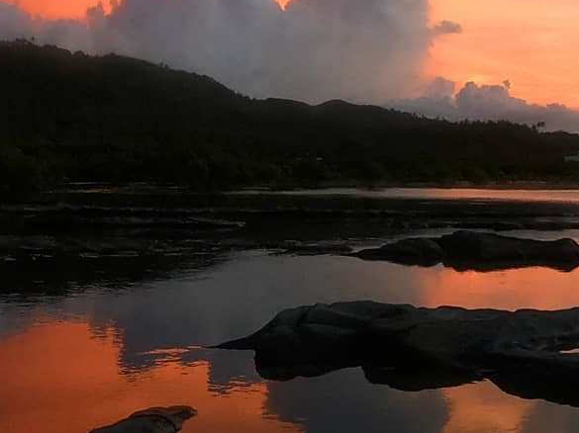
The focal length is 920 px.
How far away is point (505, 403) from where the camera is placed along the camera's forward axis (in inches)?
658

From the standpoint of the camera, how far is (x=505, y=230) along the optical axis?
56304 mm

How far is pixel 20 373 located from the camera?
19.2 metres

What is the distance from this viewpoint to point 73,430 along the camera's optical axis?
15124mm

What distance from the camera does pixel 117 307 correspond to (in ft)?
90.1

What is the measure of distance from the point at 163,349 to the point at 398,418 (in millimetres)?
7450

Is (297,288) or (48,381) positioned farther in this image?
(297,288)

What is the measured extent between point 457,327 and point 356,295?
10552 millimetres

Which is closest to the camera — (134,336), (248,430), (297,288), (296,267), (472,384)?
(248,430)

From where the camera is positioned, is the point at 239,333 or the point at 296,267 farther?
the point at 296,267

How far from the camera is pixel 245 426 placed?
50.2ft

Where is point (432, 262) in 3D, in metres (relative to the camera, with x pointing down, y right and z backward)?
(2.02, 6.24, -39.82)

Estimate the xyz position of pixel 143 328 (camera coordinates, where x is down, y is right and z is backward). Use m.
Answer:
(2.90, -3.76, -24.17)

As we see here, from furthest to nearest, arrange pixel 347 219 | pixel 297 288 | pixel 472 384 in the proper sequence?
pixel 347 219, pixel 297 288, pixel 472 384

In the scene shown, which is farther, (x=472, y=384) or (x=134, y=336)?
(x=134, y=336)

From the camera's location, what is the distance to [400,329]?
65.5 ft

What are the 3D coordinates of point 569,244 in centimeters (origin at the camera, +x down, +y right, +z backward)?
(126, 1235, -3962)

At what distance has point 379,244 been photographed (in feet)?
156

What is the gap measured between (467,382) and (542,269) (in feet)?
67.5

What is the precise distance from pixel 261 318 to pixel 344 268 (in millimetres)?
11951

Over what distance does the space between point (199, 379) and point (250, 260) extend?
21.8 meters

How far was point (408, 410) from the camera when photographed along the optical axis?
16.3 meters

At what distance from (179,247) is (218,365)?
1025 inches
